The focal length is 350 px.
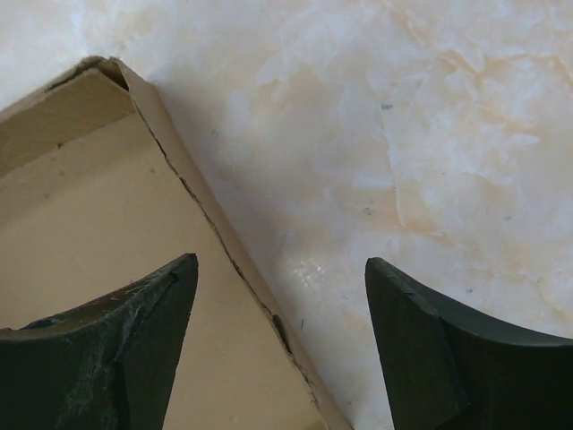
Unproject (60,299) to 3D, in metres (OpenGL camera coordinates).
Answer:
(-0.138, -0.050, -0.212)

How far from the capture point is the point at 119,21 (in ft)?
0.607

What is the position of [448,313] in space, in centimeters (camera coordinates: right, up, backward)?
(4.0, -2.3, -8.6)

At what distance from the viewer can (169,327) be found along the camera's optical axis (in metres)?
0.111

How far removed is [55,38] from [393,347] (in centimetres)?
22.1

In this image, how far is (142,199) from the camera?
20.3cm

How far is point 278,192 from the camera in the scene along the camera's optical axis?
207mm

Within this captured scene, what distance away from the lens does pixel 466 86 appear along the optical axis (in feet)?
0.657

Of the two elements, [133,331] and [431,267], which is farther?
[431,267]

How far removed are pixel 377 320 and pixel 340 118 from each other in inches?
4.68

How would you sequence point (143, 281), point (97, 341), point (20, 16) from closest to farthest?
point (97, 341) < point (143, 281) < point (20, 16)

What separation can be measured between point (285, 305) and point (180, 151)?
0.365ft

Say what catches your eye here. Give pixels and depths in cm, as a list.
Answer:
- bare table (422, 107): 20.2 cm

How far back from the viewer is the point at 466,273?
223 millimetres

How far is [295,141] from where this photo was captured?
0.661 feet

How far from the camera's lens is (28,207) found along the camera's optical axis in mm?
201

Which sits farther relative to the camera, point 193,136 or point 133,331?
point 193,136

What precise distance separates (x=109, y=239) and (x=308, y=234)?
4.66 inches
